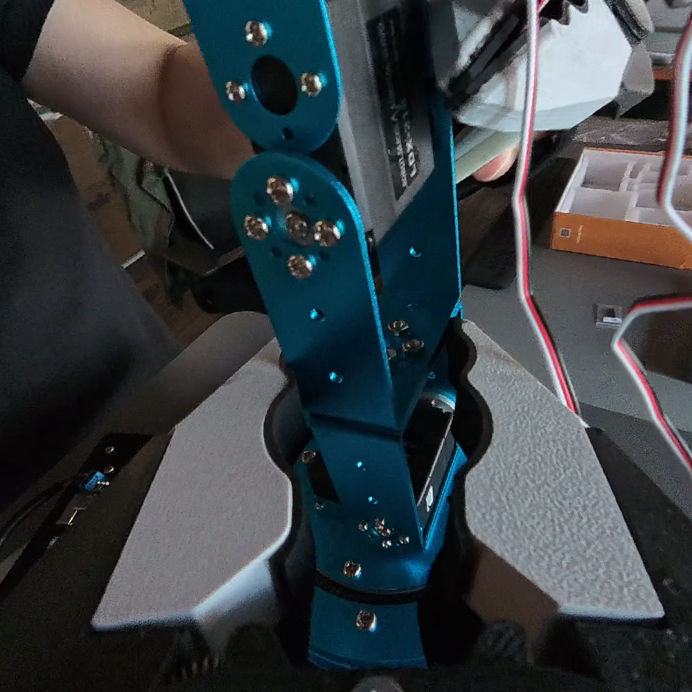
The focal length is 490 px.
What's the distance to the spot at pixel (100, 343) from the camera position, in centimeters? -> 41.0 centimeters
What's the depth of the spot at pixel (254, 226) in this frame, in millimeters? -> 94 millimeters
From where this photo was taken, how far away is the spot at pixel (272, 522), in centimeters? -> 7.5 centimeters
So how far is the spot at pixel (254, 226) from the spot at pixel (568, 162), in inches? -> 55.3 inches
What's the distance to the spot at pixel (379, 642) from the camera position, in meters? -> 0.143 meters
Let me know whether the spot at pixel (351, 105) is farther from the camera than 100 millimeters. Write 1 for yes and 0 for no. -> 0
